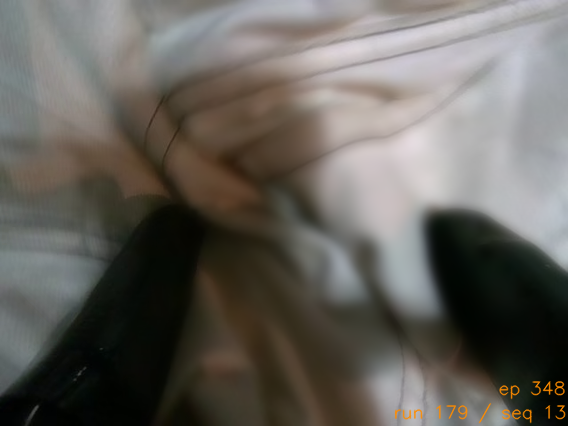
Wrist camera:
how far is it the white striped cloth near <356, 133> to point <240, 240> 3.8 cm
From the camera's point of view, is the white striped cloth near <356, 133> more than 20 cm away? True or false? false
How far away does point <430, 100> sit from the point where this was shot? 9.9 cm
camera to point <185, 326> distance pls 8.1 cm
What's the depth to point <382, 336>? 8.6 cm
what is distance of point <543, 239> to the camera 9.5 cm
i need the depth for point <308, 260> 8.7 cm
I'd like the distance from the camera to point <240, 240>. 9.0 cm
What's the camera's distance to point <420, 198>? 9.3 cm
